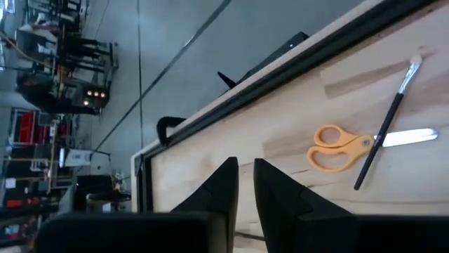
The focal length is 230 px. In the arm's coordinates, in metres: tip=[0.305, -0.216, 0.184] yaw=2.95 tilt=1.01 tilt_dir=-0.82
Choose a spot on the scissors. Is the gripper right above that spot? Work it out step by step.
Scissors: at (353, 145)
Going straight down, the gripper lands at: (388, 166)
Offset right in the image ≈ -0.030 m
Offset up in the image ≈ 0.023 m
Image right, in the arm's axes = (cos(yaw), sin(yaw)) = (cos(2.95), sin(2.95)) = (-0.982, 0.190)
Image up, in the arm's axes = (-sin(yaw), cos(yaw)) = (-0.190, -0.982)
Move = offset right × image right + offset up × image up = -0.030 × (-0.982, 0.190) + 0.023 × (-0.190, -0.982) = (0.025, -0.028) m
Target = tip + move = (0.305, -0.216) + (0.025, -0.028) = (0.330, -0.244) m
Distance to move = √(0.025² + (-0.028)²) = 0.038 m
Lined up (within 0.02 m)? 0.038 ≥ 0.02, so no
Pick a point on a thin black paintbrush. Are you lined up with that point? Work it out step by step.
Thin black paintbrush: at (417, 59)
Going straight down, the gripper lands at: (388, 166)
Offset right in the image ≈ 0.033 m
Offset up in the image ≈ 0.102 m
Image right, in the arm's axes = (cos(yaw), sin(yaw)) = (cos(2.95), sin(2.95)) = (-0.982, 0.190)
Image up, in the arm's axes = (-sin(yaw), cos(yaw)) = (-0.190, -0.982)
Move = offset right × image right + offset up × image up = 0.033 × (-0.982, 0.190) + 0.102 × (-0.190, -0.982) = (-0.052, -0.094) m
Target = tip + move = (0.305, -0.216) + (-0.052, -0.094) = (0.253, -0.310) m
Distance to move = √((-0.052)² + (-0.094)²) = 0.107 m
Lined up (within 0.02 m)? 0.107 ≥ 0.02, so no
